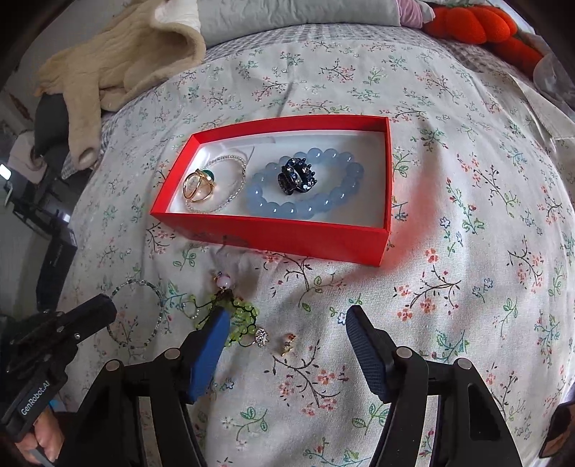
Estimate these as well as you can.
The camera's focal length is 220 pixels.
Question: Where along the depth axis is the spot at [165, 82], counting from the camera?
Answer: Roughly 32.8 cm

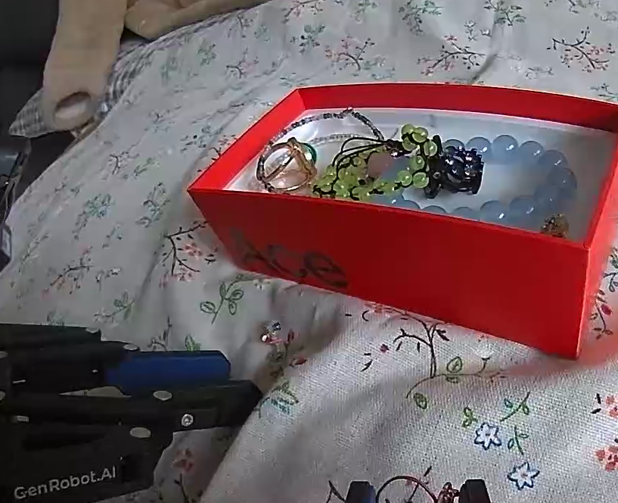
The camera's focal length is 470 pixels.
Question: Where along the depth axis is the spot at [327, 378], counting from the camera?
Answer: Roughly 16.7 cm

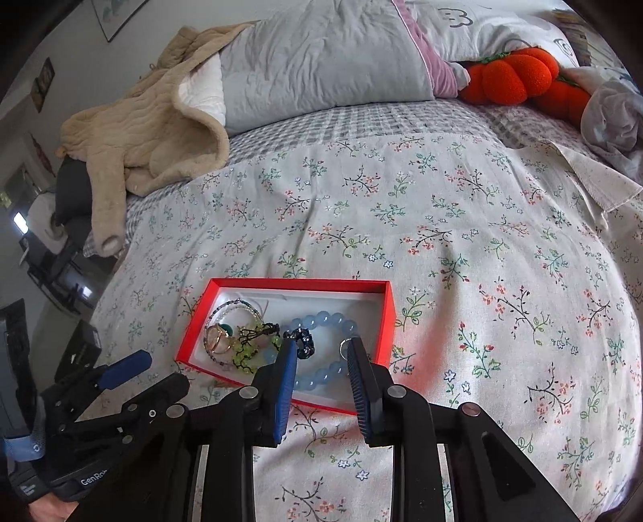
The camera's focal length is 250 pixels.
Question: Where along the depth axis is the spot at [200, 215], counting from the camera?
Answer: Roughly 46.0 cm

